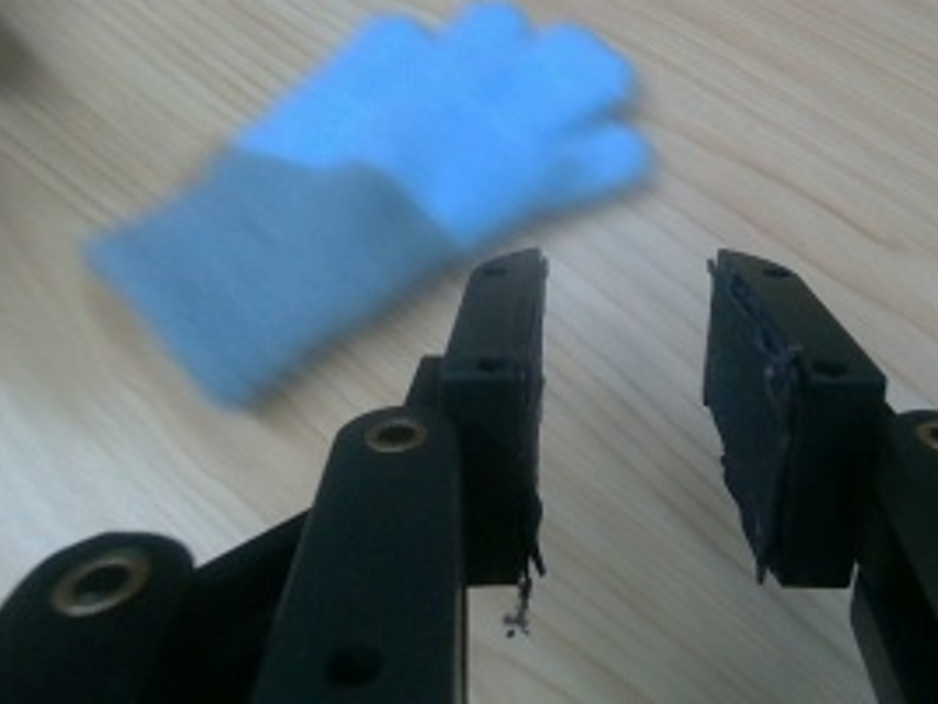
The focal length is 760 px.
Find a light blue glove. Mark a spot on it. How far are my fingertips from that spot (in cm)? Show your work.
Where the fingertips would meet: pixel (612, 327), depth: about 11.2 cm
Light blue glove: pixel (453, 134), depth: about 18.5 cm
Forward = object depth - fingertip depth = 18.5 - 11.2 = 7.3 cm
Right of the fingertips: about -3.3 cm
Down from the fingertips: about -4.2 cm
Total distance = sqrt(forward^2 + right^2 + down^2) = sqrt(7.3^2 + (-3.3)^2 + (-4.2)^2) = 9.0 cm
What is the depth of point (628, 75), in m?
0.199
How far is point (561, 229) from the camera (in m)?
0.185
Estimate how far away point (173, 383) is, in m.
0.171
